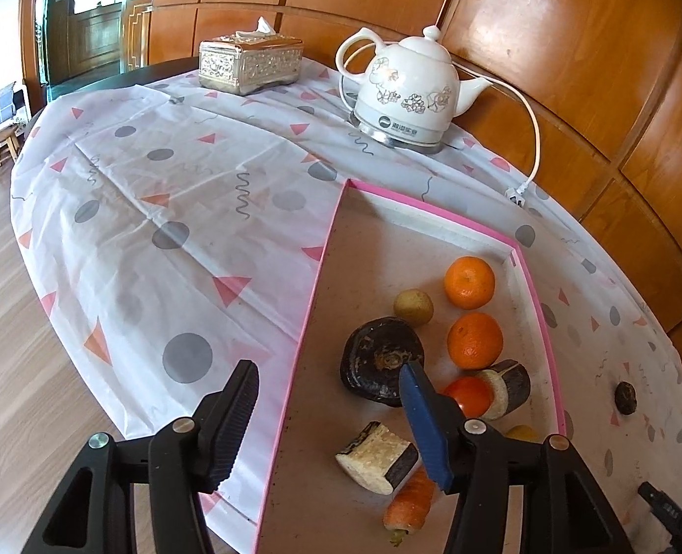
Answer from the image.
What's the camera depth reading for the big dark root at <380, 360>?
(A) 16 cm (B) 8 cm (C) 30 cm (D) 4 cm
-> (A)
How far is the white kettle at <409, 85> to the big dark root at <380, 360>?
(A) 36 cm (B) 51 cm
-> (A)
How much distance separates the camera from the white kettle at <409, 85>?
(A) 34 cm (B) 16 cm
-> (A)
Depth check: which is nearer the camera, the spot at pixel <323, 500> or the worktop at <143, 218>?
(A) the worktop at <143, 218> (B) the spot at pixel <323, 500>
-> (B)
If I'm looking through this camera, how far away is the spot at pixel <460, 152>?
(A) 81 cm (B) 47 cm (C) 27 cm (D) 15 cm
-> (B)
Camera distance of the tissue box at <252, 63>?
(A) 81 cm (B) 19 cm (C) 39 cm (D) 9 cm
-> (C)
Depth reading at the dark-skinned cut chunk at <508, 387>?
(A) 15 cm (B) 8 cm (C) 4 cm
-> (A)
